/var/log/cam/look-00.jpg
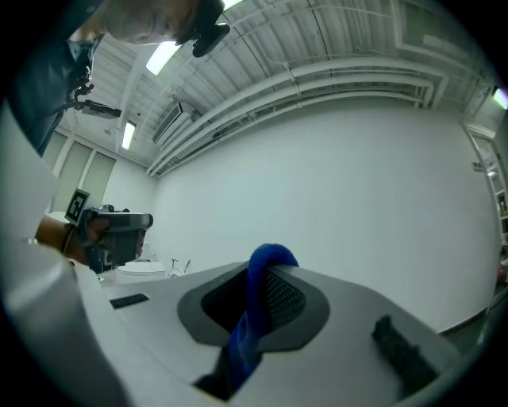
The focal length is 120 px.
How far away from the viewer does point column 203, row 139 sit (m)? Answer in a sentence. The camera is separated from point column 203, row 139 by 1.73 meters.
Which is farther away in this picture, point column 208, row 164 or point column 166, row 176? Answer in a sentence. Looking at point column 208, row 164 and point column 166, row 176, the one further back is point column 166, row 176.
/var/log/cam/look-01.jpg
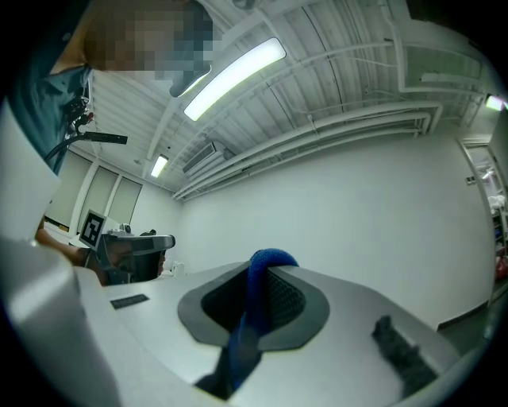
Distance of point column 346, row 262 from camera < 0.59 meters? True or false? false
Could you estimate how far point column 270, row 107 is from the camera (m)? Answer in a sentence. Judging by eye, point column 270, row 107 is 1.29 meters from the camera.
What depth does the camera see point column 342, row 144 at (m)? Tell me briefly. Point column 342, row 144 is at a depth of 1.15 meters.
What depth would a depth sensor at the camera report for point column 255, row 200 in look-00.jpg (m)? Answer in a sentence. Point column 255, row 200 in look-00.jpg has a depth from the camera of 1.13 meters.
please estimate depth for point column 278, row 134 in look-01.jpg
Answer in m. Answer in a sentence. In camera coordinates, point column 278, row 134 in look-01.jpg has a depth of 1.67 meters.
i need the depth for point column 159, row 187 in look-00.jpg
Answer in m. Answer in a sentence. The distance between the lens and point column 159, row 187 in look-00.jpg is 2.80 meters.
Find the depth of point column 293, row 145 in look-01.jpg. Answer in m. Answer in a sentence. The estimated depth of point column 293, row 145 in look-01.jpg from the camera is 1.42 meters.
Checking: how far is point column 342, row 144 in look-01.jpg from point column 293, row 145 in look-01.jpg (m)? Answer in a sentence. The vector from point column 342, row 144 in look-01.jpg to point column 293, row 145 in look-01.jpg has a length of 0.61 meters.
